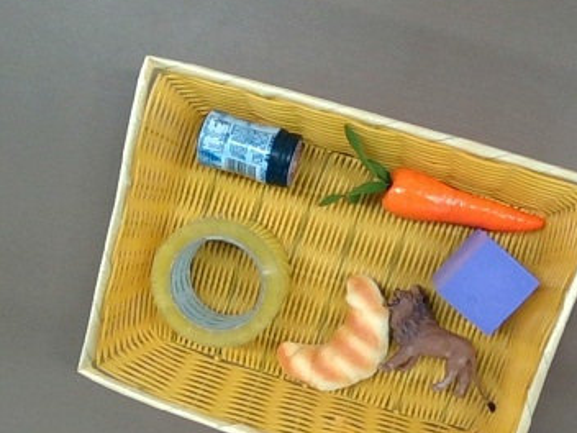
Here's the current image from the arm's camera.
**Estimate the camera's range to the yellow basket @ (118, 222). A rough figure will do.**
approximately 22 inches

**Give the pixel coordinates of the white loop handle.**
white loop handle not found

